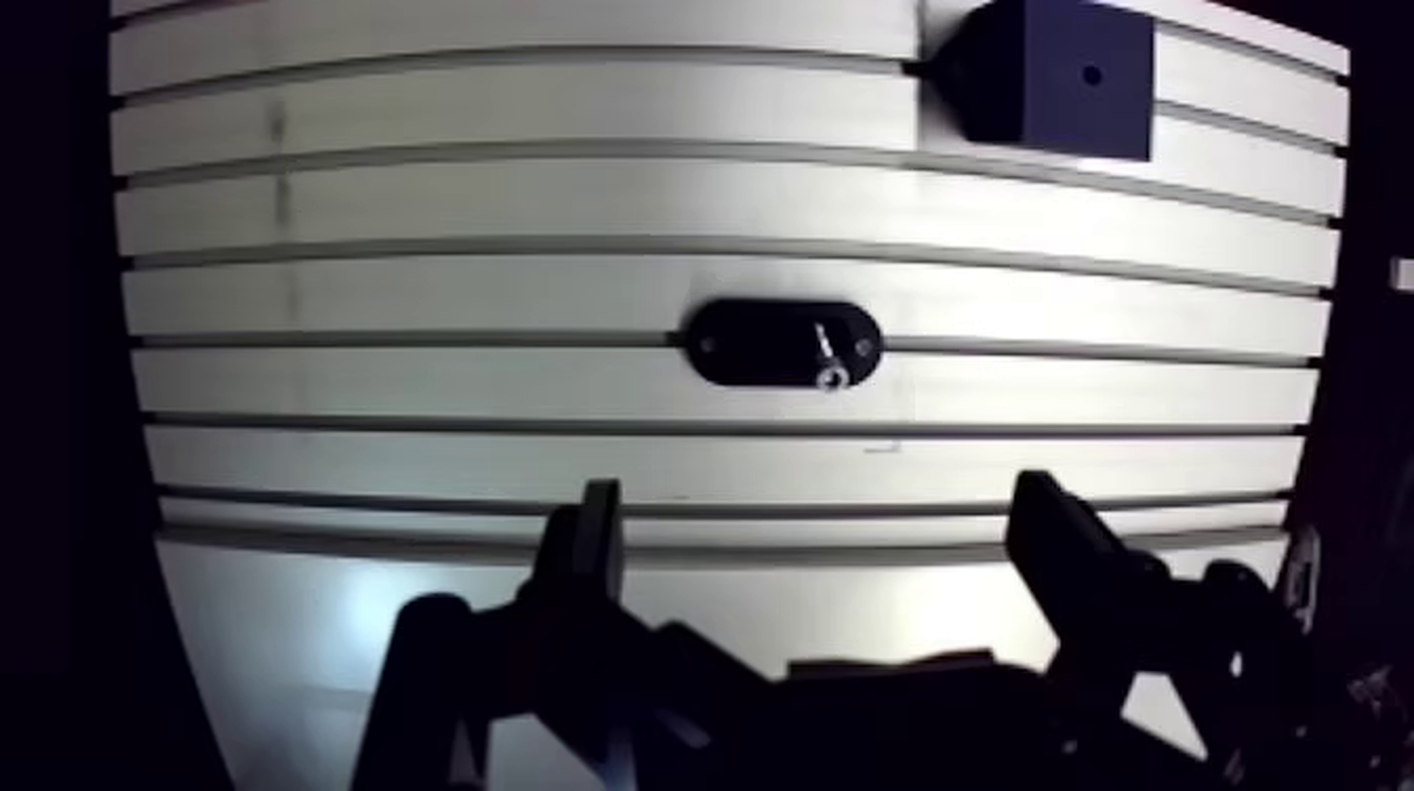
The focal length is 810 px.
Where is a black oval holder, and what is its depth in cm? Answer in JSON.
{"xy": [737, 339], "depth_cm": 41.6}
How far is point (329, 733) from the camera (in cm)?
49.5
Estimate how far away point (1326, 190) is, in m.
0.398
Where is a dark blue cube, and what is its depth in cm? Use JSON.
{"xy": [1051, 76], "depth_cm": 32.0}
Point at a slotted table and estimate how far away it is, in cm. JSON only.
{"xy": [421, 198], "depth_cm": 40.2}
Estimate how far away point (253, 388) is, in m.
0.432
